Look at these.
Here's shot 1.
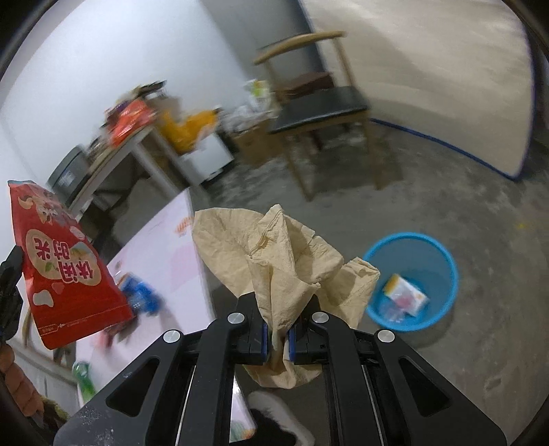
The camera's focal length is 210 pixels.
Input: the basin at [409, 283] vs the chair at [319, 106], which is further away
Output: the chair
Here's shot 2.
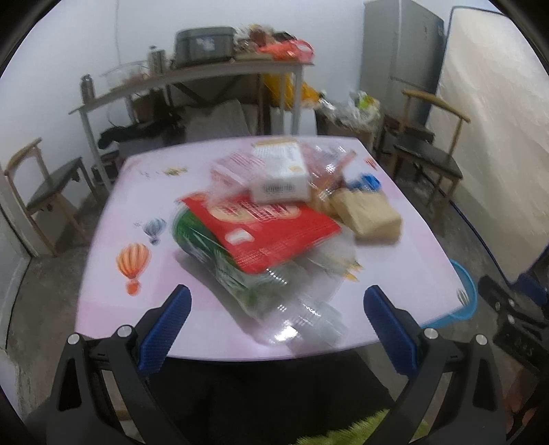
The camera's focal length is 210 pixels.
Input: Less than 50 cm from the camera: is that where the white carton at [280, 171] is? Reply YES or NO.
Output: YES
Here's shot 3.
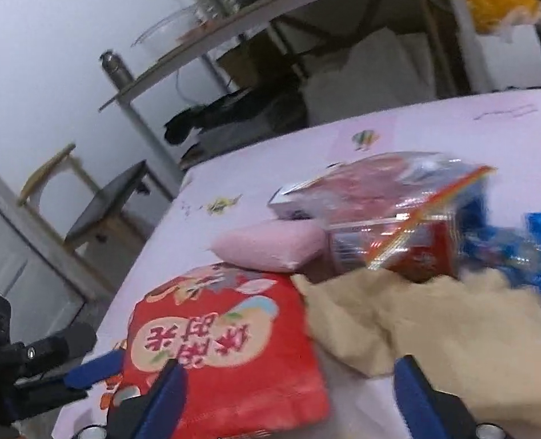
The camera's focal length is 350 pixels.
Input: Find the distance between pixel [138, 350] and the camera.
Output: 22.7 cm
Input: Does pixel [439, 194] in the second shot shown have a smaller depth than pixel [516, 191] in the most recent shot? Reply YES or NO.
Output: NO
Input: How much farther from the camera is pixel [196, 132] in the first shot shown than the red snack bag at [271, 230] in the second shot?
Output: 129.4 cm
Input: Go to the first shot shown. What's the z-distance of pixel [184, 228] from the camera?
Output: 42.3 cm
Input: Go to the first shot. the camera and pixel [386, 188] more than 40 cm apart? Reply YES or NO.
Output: YES
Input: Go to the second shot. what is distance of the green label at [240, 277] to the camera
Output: 18.7 cm
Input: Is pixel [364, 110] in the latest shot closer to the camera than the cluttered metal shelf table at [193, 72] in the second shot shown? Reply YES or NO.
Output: NO
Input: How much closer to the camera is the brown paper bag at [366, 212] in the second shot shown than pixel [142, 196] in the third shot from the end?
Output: 95.0 cm
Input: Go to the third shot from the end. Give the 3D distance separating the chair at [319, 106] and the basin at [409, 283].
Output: 71.5 cm
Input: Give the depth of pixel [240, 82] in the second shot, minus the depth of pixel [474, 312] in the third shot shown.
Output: 124.5 cm
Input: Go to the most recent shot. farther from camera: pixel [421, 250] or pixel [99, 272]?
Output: pixel [99, 272]
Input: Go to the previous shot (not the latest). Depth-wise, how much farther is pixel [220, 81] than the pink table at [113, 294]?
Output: 118.0 cm
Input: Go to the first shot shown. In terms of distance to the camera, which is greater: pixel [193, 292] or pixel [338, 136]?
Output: pixel [338, 136]
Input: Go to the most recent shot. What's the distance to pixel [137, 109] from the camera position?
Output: 152.1 cm
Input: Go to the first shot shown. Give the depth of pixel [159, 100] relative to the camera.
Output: 140.0 cm
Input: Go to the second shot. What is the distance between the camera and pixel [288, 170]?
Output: 25.2 cm
